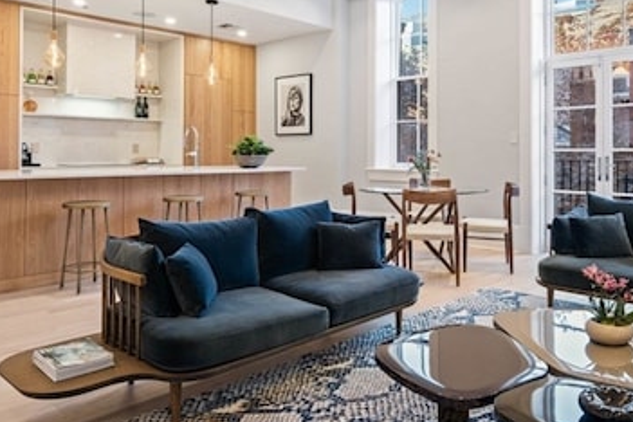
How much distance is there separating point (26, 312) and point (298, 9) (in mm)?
4969

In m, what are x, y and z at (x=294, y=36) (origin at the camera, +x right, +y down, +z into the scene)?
(-0.31, -2.68, 8.49)

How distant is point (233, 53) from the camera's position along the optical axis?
8912 mm

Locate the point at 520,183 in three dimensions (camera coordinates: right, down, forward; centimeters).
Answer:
(234, -32, 624)

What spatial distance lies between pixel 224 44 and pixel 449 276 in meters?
5.50

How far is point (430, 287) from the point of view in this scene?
4.89 meters

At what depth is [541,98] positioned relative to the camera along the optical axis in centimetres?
618

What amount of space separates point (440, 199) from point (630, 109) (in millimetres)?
2437

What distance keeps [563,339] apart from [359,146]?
566 centimetres

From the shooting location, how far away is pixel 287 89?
8.71m

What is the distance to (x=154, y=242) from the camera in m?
3.14

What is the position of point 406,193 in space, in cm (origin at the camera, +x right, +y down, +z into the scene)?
(85, -17, 517)

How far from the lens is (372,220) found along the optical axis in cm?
386

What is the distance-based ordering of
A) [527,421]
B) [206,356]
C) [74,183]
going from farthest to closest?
[74,183], [206,356], [527,421]

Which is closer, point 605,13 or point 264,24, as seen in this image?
point 605,13

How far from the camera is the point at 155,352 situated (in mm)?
2622

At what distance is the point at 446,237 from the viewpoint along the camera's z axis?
200 inches

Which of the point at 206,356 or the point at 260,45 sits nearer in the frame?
the point at 206,356

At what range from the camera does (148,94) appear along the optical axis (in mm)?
8484

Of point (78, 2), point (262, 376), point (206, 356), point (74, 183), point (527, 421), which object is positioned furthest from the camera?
point (78, 2)

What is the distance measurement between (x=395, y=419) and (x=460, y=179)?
4.68m

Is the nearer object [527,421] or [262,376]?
[527,421]

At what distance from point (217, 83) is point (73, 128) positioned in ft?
6.91
